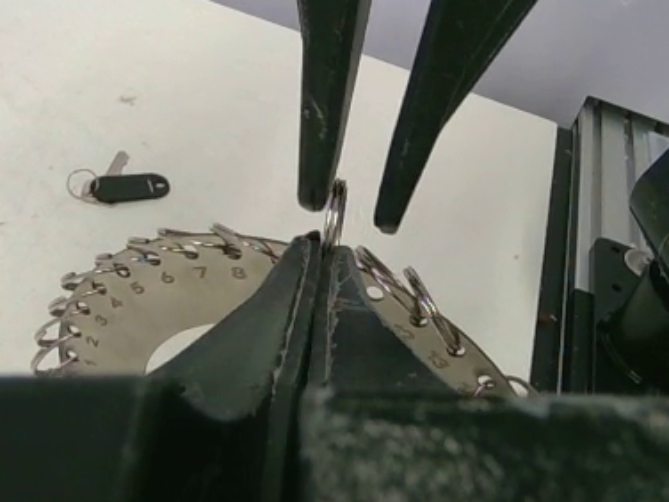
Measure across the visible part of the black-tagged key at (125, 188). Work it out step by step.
Actual size ≈ 4.8 cm
Endpoints: (88, 190), (167, 186)
Apparent size = sqrt((167 - 88)^2 + (190 - 186)^2) = 79 px
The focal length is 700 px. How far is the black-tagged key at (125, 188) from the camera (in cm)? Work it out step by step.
Distance = focal length * actual size / apparent size = 700 * 4.8 / 79 = 42.5 cm
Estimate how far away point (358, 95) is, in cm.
58.4
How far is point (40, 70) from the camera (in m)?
0.51
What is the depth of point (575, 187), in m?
0.56
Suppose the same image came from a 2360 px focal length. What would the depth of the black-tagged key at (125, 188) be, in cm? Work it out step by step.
Distance = focal length * actual size / apparent size = 2360 * 4.8 / 79 = 143.4 cm
